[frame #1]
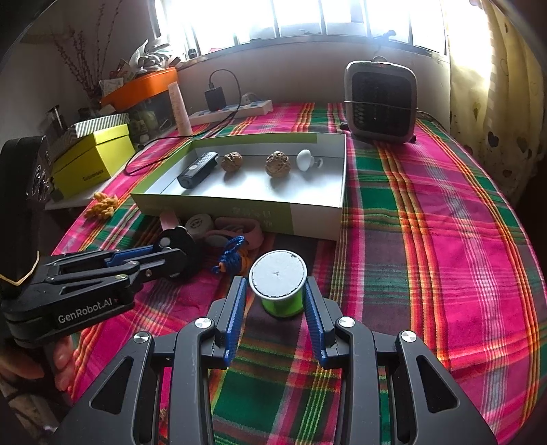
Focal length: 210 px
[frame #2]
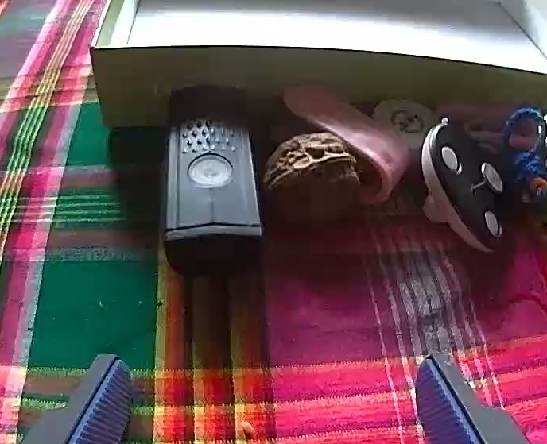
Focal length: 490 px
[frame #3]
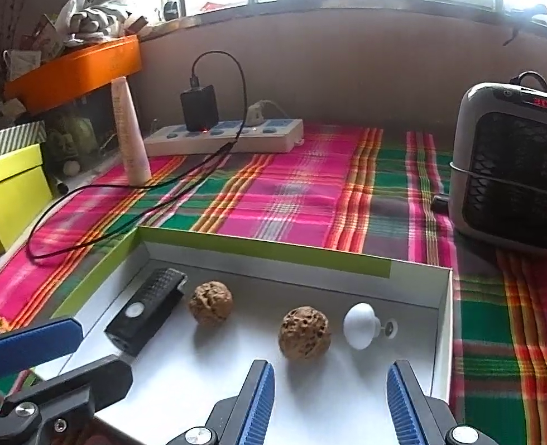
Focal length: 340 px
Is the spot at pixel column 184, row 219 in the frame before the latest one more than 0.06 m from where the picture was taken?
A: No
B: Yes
B
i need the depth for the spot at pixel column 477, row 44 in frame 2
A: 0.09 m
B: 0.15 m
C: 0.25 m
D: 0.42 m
C
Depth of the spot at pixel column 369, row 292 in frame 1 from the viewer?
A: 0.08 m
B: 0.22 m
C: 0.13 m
C
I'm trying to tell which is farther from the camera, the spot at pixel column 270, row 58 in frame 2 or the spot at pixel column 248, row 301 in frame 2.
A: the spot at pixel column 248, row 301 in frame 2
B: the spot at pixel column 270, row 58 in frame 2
B
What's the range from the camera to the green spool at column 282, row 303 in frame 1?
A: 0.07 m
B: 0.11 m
B
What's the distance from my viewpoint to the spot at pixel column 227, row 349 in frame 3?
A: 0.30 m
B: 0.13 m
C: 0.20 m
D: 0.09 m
C
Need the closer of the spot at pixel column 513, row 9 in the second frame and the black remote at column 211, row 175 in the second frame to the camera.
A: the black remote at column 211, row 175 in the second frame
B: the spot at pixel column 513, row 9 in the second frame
A
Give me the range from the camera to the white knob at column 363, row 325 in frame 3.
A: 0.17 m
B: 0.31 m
A
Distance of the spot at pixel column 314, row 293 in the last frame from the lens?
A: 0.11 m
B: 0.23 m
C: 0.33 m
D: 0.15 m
B
